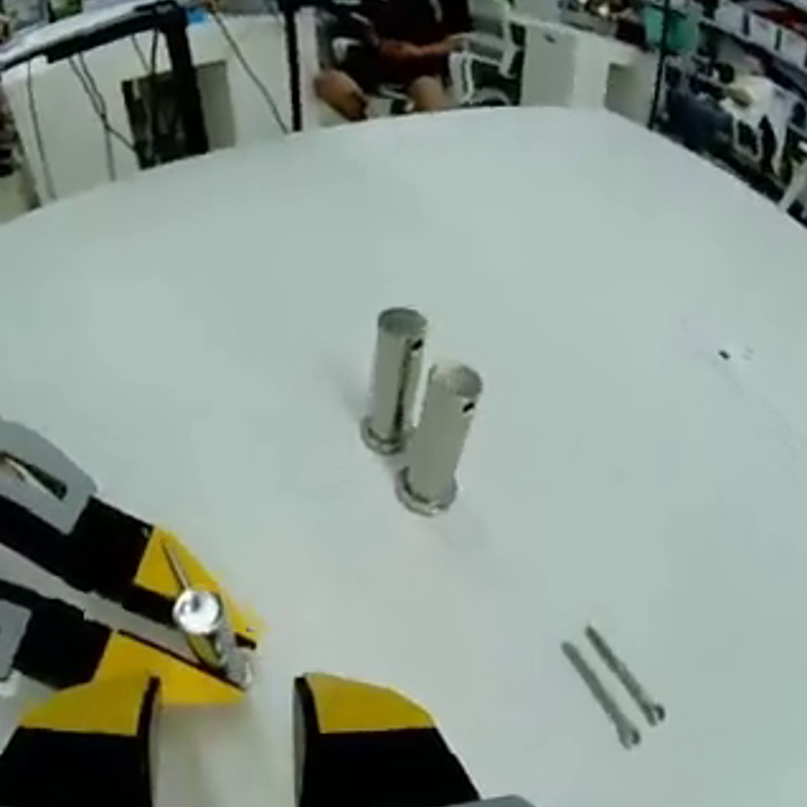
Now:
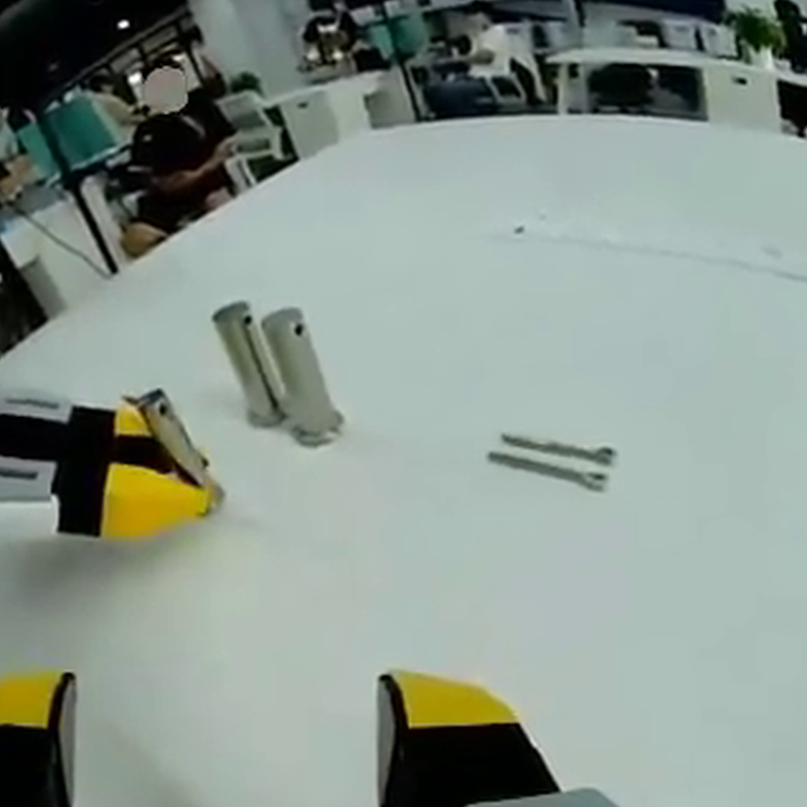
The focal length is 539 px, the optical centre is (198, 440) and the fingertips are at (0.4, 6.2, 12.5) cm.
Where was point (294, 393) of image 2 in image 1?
[423, 437]
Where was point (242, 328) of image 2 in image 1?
[405, 348]
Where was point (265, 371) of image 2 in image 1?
[405, 398]
